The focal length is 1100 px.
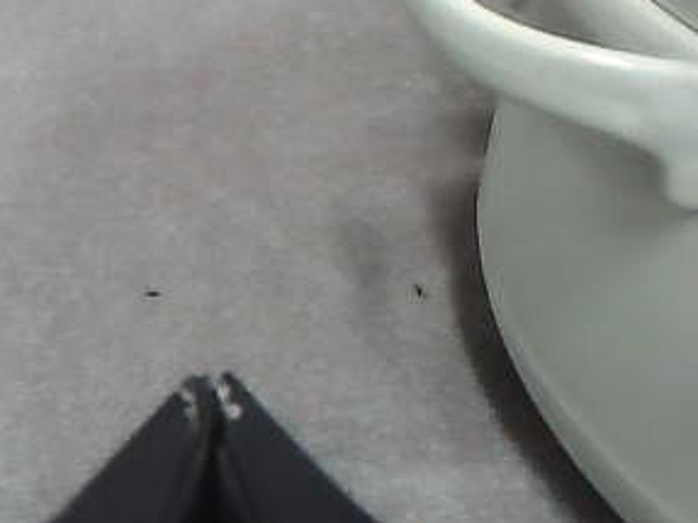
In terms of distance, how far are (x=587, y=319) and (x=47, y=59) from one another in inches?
9.46

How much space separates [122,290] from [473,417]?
3.87 inches

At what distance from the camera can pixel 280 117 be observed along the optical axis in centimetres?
36.8

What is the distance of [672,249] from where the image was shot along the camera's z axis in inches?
7.76

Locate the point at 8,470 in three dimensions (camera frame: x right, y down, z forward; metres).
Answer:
(-0.078, 0.048, 0.251)

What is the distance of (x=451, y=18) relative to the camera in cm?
18.1

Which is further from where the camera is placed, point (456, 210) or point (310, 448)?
point (456, 210)

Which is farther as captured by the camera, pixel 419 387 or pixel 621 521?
pixel 419 387

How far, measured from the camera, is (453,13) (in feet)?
0.594

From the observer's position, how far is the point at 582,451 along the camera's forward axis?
0.784 ft

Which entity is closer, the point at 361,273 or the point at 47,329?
the point at 47,329

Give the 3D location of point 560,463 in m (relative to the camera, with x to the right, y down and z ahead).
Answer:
(0.048, 0.046, 0.266)

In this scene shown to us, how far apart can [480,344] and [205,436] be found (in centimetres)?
18.8

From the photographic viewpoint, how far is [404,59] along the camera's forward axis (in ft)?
1.311

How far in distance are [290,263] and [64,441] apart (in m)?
0.085

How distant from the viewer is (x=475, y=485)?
0.259 metres

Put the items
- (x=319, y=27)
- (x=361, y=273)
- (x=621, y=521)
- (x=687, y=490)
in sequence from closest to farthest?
1. (x=687, y=490)
2. (x=621, y=521)
3. (x=361, y=273)
4. (x=319, y=27)

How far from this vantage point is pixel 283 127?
14.29 inches

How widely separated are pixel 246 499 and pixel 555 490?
0.172 m

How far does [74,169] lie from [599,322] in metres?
0.182

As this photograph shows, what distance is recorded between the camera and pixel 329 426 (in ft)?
0.880

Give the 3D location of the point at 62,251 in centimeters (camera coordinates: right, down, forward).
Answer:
(-8.2, -0.2, 30.9)

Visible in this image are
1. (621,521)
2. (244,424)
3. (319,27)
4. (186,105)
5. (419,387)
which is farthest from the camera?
(319,27)
